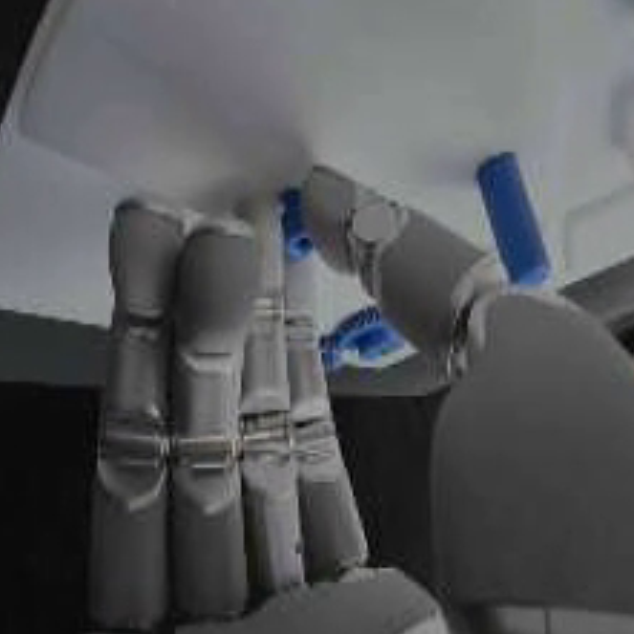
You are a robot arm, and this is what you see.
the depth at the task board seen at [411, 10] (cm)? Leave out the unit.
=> 8.3
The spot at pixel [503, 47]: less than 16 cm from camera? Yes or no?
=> Yes.
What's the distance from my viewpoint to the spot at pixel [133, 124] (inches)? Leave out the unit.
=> 3.8
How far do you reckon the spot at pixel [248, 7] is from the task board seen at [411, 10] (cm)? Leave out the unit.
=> 3.9
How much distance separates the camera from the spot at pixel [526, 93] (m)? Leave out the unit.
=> 0.109
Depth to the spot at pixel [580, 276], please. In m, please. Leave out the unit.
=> 0.307
